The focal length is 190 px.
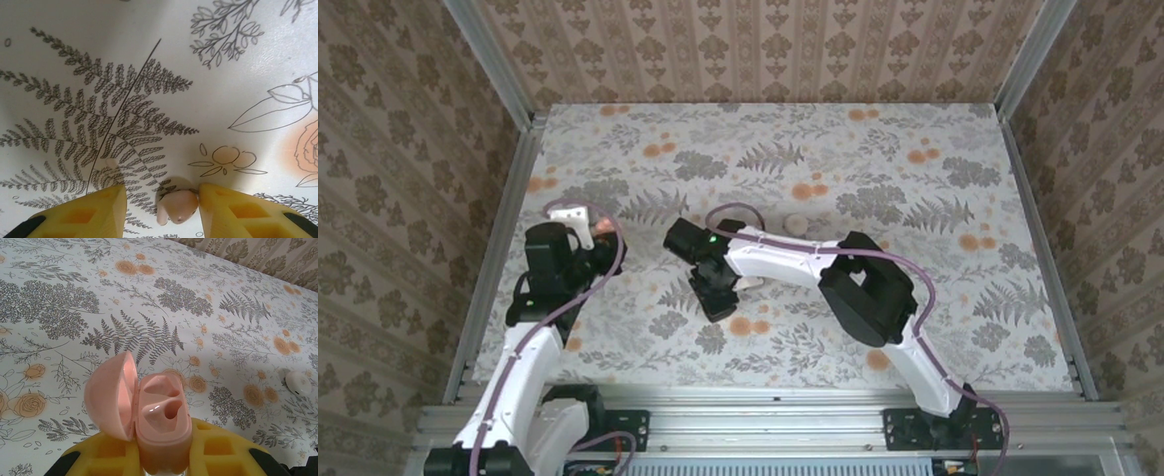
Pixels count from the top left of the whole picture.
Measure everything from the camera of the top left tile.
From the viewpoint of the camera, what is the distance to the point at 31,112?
74 millimetres

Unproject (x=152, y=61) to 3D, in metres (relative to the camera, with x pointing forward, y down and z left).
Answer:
(0.058, -0.017, 0.002)

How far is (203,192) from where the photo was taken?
83 millimetres

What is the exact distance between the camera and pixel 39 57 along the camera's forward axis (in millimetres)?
61

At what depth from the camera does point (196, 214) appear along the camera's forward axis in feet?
0.345

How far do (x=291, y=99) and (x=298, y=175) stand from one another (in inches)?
1.54

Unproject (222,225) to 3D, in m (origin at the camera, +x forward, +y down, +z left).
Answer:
(0.061, 0.034, -0.020)

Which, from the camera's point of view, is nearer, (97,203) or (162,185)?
(97,203)

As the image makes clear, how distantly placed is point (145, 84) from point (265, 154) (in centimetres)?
5.3

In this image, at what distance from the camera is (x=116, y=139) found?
0.078 metres

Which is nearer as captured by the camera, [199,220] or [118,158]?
[118,158]

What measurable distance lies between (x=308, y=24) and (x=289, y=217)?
2.20 inches

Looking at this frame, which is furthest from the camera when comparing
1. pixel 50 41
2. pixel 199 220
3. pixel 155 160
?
pixel 199 220

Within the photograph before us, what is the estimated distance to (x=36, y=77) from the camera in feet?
0.213

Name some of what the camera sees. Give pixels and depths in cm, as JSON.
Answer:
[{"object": "earbud", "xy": [178, 205], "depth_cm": 8.7}, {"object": "tabletop", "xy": [224, 74], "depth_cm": 5.8}]

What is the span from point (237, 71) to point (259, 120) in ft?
0.067

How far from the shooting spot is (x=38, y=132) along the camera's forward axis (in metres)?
0.080

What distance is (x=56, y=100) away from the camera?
70mm
